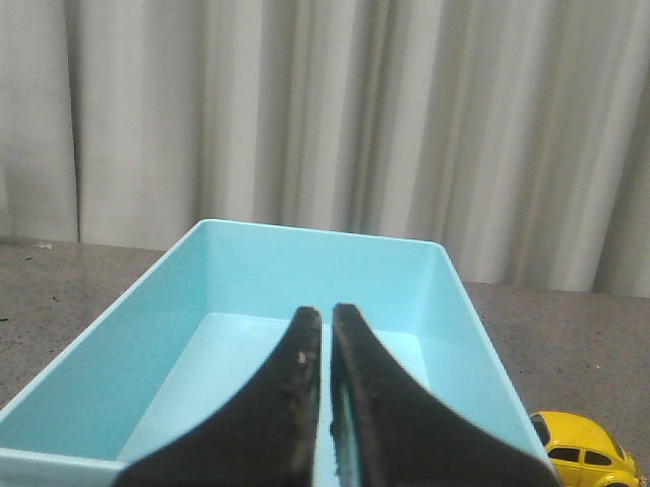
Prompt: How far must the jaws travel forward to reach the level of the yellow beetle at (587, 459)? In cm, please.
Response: 15.7

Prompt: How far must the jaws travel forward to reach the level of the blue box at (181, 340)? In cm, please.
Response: 27.2

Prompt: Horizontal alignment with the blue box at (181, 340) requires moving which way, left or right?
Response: left

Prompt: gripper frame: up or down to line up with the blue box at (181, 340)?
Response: down

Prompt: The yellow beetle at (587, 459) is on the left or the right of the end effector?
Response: right

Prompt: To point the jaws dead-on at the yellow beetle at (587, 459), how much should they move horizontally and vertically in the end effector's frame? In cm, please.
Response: right 17.5 / down 19.0

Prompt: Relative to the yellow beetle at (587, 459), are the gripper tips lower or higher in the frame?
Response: higher

